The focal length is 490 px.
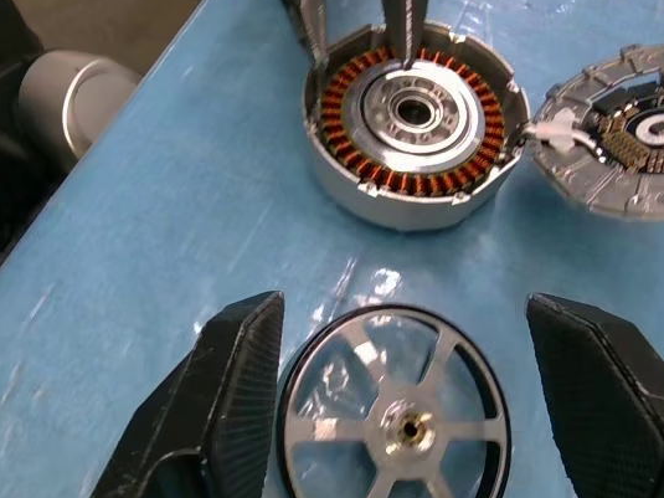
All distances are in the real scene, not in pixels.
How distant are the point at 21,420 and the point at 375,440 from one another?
0.136 m

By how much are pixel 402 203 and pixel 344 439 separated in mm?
87

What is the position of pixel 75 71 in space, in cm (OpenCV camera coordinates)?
(-17.1, -11.8, 33.7)

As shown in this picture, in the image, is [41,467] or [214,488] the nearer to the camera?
[214,488]

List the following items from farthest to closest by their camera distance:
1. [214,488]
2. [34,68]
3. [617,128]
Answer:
1. [34,68]
2. [617,128]
3. [214,488]

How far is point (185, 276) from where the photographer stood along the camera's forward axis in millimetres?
212

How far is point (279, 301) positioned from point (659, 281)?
19.0cm

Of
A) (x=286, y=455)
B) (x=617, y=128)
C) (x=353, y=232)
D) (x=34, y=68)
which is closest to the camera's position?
(x=286, y=455)

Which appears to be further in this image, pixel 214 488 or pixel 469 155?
pixel 469 155

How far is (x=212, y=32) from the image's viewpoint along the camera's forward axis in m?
0.269

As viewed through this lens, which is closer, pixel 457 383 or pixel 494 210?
pixel 457 383

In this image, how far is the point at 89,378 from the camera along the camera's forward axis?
0.640 ft

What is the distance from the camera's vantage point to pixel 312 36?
6.70 inches

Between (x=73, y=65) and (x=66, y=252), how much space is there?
18.8 cm

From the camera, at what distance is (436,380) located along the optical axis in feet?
0.524

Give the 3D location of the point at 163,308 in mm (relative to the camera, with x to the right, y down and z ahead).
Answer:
(-70, 25, 207)

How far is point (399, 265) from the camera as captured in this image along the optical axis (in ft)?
0.690

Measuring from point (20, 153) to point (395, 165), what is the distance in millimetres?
262

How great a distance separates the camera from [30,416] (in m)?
0.189

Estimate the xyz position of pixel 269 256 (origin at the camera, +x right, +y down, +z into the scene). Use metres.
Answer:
(-0.027, 0.003, 0.217)

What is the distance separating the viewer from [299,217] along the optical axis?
0.226 meters

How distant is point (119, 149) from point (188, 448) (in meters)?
0.207

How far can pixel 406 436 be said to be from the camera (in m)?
0.152
